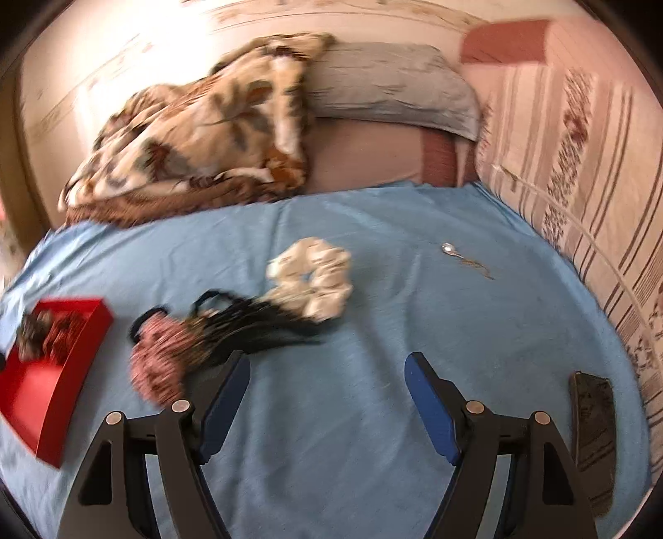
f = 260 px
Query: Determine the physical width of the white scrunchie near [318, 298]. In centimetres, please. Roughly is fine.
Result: 9
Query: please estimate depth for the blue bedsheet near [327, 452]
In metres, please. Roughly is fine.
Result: 0.16
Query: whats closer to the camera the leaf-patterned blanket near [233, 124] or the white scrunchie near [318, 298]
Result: white scrunchie
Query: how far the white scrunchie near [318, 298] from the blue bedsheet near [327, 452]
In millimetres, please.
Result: 132
